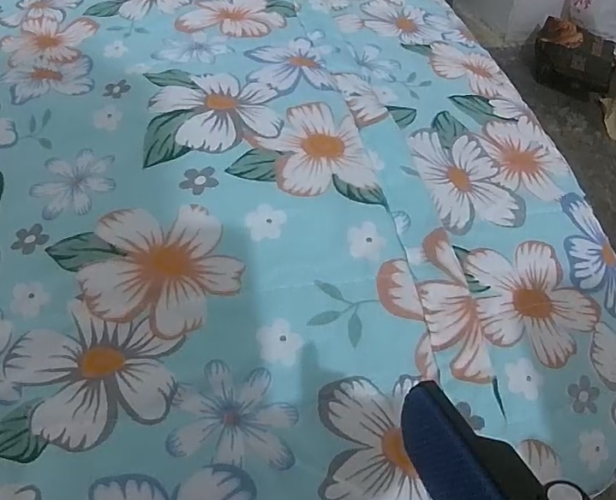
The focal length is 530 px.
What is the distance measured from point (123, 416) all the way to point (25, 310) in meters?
0.070

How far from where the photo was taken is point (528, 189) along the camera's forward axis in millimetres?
286

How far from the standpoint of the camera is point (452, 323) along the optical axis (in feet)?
0.756

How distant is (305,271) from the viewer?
236 mm

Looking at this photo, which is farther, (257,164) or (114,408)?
(257,164)

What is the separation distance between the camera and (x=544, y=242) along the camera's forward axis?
265 mm

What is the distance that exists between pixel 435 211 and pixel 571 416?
0.402 feet

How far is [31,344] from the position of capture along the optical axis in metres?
0.199

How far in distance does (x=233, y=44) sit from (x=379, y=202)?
15.8 centimetres

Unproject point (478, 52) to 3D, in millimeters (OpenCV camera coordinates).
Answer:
(131, -142, 356)

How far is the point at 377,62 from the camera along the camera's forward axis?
33.1cm

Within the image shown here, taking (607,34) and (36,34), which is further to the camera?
(607,34)

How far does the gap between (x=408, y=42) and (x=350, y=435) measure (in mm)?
272

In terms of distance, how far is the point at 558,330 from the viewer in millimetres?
235

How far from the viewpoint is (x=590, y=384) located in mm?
220

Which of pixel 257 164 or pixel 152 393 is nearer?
pixel 152 393

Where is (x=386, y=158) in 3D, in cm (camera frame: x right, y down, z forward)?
(4.4, -4.9, 28.4)

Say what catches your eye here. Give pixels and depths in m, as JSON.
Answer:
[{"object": "floral bedspread", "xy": [157, 232], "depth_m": 0.241}]
